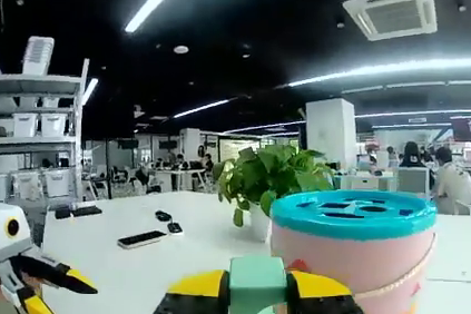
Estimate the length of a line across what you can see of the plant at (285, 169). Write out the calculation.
True size ≈ 32.9 cm
Edge pixels: (220, 198), (321, 154)
Size in pixels = √((321 − 220)² + (198 − 154)²) = 110 px
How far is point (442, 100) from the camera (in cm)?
427.7
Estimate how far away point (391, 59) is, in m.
2.995
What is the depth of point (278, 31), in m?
2.651
